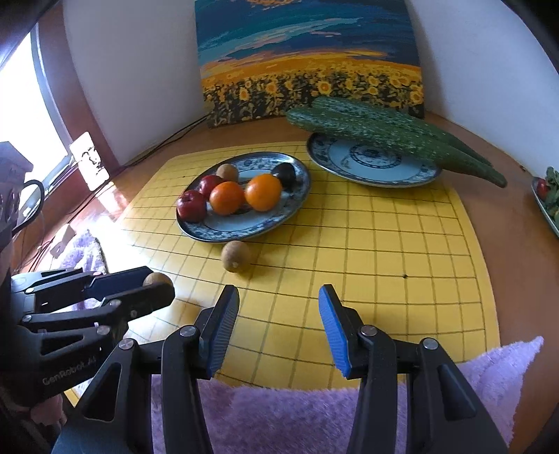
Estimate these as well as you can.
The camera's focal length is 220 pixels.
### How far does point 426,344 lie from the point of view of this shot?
Estimated at 60 millimeters.

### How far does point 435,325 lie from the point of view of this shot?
Estimated at 109 millimeters.

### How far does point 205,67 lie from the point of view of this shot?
Estimated at 365 millimeters.

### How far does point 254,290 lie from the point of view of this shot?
Estimated at 156 millimeters.

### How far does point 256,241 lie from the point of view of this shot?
Estimated at 188 millimeters.

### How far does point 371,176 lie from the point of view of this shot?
Estimated at 211 millimeters.

